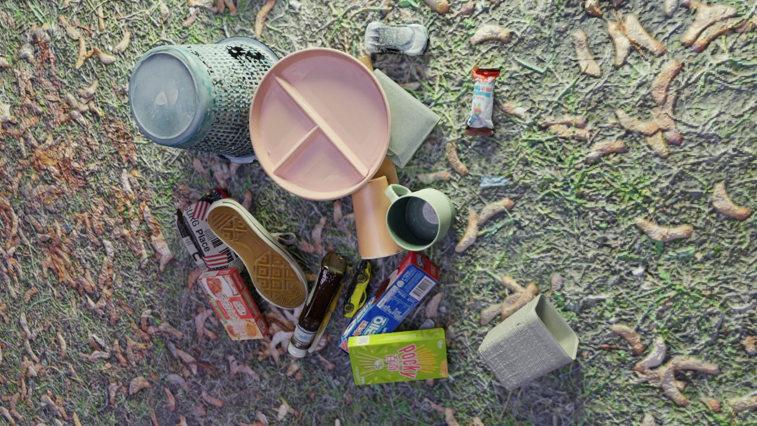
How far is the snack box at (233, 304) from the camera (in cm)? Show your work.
Edges: (215, 270), (252, 339)
True size ≈ 14.6 cm
Apparent size = √((252 - 215)² + (339 - 270)²) = 78 px
Focal length ≈ 540 px
Distance from the camera = focal length × true size / apparent size = 540 × 14.6 / 78 = 101.1 cm
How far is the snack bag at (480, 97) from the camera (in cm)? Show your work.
Edges: (486, 68), (478, 136)
True size ≈ 10.1 cm
Apparent size = √((486 - 478)² + (136 - 68)²) = 68 px
Distance from the camera = focal length × true size / apparent size = 540 × 10.1 / 68 = 80.2 cm
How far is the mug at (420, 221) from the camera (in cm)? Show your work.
Edges: (386, 217), (455, 217)
True size ≈ 10.6 cm
Apparent size = 455 - 386 = 69 px
Distance from the camera = focal length × true size / apparent size = 540 × 10.6 / 69 = 83.0 cm
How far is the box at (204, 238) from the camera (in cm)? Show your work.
Edges: (201, 200), (240, 272)
True size ≈ 15.2 cm
Apparent size = √((240 - 201)² + (272 - 200)²) = 82 px
Distance from the camera = focal length × true size / apparent size = 540 × 15.2 / 82 = 100.1 cm
